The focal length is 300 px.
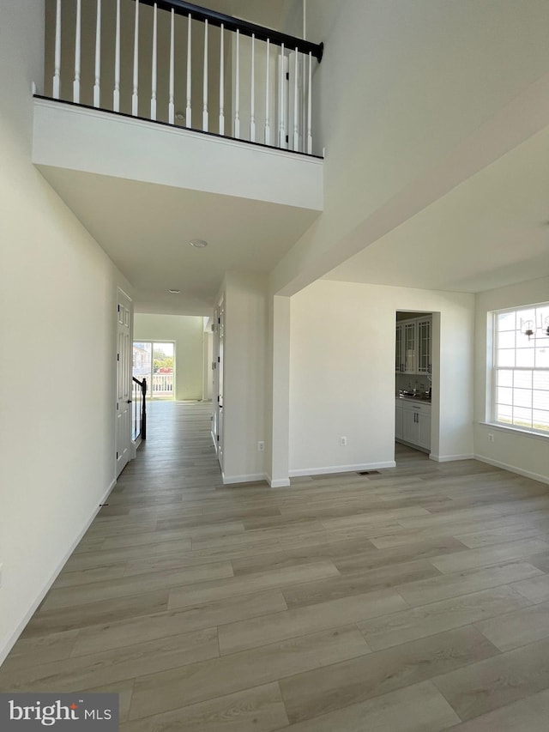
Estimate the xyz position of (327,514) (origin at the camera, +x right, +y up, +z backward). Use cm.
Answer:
(52, -147, -300)

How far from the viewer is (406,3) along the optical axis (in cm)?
131

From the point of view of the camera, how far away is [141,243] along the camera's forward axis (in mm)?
2846

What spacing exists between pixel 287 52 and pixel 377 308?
115 inches

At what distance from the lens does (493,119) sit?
0.93 metres

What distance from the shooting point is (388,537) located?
2600 millimetres

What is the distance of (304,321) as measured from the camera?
13.3 feet

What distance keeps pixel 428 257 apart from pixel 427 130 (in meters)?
2.28

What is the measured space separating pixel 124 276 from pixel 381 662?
175 inches

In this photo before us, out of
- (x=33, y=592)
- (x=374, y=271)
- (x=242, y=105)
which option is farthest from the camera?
(x=374, y=271)

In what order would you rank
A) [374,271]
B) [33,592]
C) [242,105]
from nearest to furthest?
[33,592] < [242,105] < [374,271]

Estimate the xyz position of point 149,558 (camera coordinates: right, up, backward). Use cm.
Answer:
(-94, -145, -230)

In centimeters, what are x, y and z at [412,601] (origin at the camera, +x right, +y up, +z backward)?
(86, -147, -190)

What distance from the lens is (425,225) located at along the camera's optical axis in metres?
2.43

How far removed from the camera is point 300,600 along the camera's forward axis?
6.23ft

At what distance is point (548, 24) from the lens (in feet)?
2.54

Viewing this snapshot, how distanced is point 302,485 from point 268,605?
1925 millimetres

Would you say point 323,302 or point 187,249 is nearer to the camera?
point 187,249

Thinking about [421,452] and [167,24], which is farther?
[421,452]

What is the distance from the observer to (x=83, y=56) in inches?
120

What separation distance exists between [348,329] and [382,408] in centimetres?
126

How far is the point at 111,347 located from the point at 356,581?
3.29 metres

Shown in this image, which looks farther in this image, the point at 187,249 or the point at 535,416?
the point at 535,416
